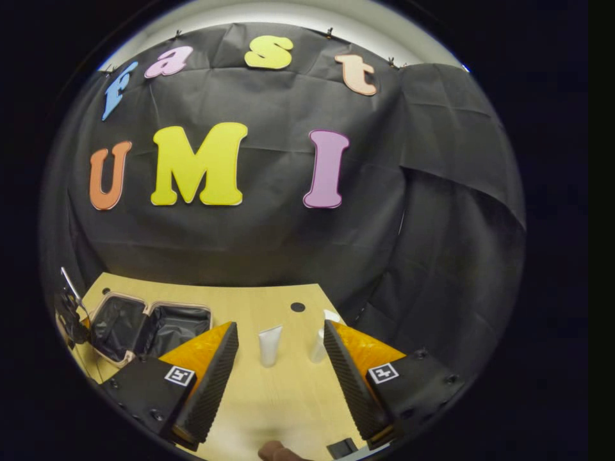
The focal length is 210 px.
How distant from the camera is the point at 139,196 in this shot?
58.4 centimetres

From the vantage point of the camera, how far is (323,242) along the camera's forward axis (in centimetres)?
86.7

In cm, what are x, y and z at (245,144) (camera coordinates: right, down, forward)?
(-19.8, -34.0, 64.2)

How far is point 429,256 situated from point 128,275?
1372mm

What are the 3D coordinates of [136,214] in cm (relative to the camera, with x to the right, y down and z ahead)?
(-63.5, -9.1, 59.6)

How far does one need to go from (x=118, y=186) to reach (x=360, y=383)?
919 mm

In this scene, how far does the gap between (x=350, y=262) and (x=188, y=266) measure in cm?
70.4

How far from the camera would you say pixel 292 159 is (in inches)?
27.42

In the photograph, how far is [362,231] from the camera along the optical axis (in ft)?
3.047

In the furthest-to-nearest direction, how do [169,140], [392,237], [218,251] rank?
[392,237] > [218,251] > [169,140]

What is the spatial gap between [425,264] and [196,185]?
40.66 inches

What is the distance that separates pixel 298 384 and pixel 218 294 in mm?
499

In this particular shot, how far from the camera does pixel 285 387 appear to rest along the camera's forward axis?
0.386 meters

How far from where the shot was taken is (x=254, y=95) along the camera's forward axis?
59.5 cm

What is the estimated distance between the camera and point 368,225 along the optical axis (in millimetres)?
933

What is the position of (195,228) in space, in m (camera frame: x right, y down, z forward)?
(-0.398, -0.015, 0.675)

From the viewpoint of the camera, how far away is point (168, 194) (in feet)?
1.996

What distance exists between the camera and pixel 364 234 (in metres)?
0.931

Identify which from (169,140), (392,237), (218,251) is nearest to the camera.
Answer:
(169,140)

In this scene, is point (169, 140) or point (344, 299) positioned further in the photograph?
point (344, 299)

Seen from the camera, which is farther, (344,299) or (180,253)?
(344,299)

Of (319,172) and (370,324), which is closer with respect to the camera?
(319,172)

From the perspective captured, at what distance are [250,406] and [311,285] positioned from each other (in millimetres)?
659
